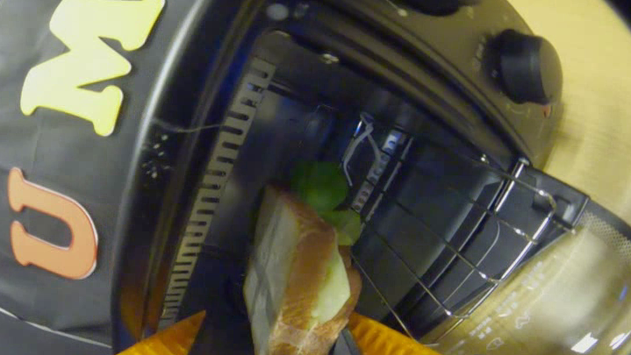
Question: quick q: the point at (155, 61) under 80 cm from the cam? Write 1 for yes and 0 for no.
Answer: 1

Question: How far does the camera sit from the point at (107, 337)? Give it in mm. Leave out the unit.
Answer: 556

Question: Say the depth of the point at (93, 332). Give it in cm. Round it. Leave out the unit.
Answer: 54

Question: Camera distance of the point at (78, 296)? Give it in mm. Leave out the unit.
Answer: 512

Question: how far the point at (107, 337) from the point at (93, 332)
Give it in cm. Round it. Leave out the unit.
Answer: 5

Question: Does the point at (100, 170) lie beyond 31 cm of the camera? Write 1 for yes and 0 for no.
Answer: 1

